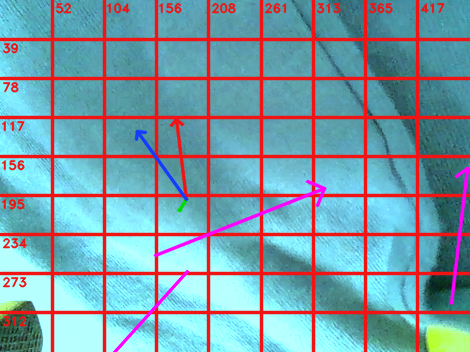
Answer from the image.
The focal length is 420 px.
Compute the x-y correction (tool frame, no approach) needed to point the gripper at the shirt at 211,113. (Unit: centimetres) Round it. 0 centimetres left and 4 centimetres up
